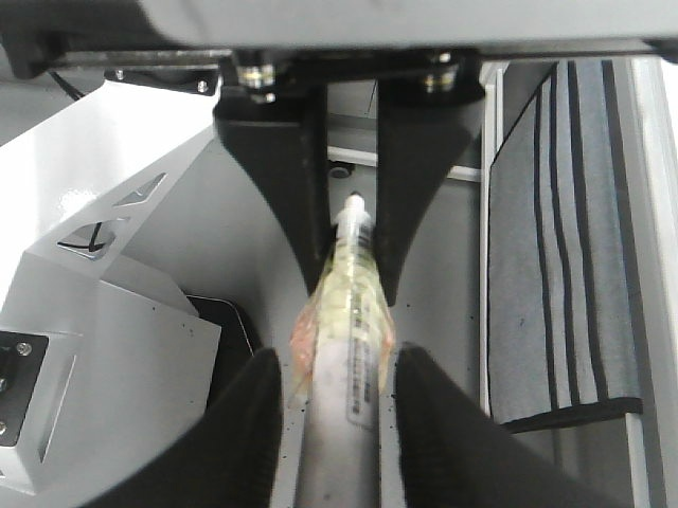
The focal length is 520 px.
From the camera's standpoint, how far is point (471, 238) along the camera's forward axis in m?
1.199

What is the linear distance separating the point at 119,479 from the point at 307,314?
1.865 feet

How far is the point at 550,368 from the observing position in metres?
0.500

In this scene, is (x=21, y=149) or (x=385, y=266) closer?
(x=385, y=266)

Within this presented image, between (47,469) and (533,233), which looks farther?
(533,233)

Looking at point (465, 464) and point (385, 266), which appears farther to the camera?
point (385, 266)

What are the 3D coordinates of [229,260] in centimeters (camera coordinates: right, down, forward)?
(-24.9, 4.0, 113.8)

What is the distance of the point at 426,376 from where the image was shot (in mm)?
98

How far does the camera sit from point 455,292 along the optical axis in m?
1.149

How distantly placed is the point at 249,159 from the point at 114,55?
0.033m

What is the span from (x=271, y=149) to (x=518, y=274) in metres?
0.538

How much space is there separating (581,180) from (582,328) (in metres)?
0.142

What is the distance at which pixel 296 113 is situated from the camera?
110 mm

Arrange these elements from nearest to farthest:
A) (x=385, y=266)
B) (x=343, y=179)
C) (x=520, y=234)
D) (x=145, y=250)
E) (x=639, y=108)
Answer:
(x=385, y=266) < (x=639, y=108) < (x=520, y=234) < (x=145, y=250) < (x=343, y=179)

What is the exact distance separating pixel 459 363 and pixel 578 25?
3.554 ft

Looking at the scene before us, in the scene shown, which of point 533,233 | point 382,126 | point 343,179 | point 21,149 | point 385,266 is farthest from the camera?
point 343,179

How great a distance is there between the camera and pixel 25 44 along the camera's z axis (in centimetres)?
9.3

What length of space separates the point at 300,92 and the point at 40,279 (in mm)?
445

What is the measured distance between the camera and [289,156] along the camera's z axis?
11.7cm

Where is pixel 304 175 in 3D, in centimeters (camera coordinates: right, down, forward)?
(-0.9, -1.6, 12.2)

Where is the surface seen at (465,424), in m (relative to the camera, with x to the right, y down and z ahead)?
(0.019, 0.028, 0.081)

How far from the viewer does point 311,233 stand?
137mm

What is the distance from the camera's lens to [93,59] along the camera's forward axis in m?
0.105
